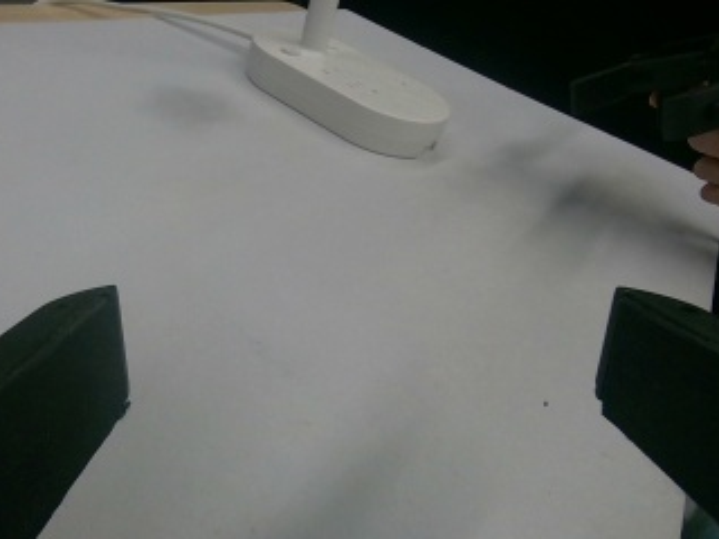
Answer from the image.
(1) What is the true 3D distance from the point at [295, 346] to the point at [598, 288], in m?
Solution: Somewhere around 0.206 m.
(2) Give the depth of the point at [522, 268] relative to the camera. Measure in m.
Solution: Approximately 0.304 m.
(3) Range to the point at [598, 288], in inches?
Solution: I'd estimate 12.4 in.
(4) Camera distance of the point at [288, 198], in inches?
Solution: 11.2 in from the camera.
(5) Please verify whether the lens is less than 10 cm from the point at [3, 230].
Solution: No
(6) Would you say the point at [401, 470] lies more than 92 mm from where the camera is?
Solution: Yes
